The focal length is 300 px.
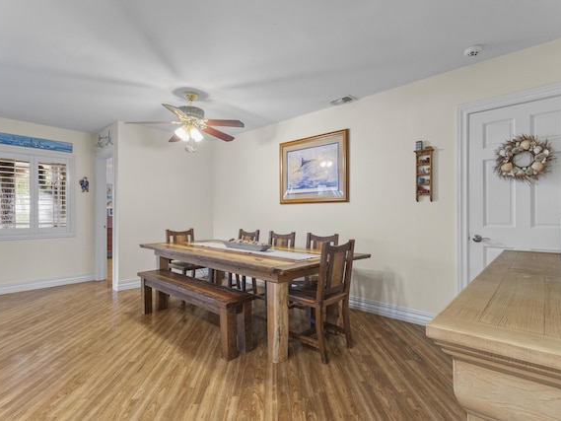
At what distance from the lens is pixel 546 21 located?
6.83ft

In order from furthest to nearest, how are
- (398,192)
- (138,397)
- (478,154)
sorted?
(398,192), (478,154), (138,397)

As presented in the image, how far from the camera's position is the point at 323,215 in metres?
3.89

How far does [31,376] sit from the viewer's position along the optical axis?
7.03 feet

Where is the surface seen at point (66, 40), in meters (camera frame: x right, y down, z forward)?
(-1.66, -1.32, 2.35)

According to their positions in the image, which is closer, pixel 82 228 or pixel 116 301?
pixel 116 301

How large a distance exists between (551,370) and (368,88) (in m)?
3.20

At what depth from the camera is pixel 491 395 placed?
1.80 feet

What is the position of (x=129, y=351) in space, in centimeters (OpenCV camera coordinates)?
(-126, 118, 251)

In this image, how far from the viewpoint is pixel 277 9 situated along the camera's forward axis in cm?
201

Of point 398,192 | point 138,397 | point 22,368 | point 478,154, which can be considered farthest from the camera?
point 398,192

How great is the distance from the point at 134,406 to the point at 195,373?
0.45 meters

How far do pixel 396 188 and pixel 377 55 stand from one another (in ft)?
4.40

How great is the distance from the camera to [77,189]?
16.3ft

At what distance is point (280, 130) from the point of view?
4431 millimetres

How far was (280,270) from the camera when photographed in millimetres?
2147

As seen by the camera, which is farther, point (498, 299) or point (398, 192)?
point (398, 192)

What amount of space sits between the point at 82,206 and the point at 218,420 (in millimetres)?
4643

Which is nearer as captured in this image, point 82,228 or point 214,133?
point 214,133

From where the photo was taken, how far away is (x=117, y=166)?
14.5ft

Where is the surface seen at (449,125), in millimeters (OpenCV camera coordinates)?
(1634, -820, 2839)

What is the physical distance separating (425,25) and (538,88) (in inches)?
44.2

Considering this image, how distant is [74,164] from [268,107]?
3.45m
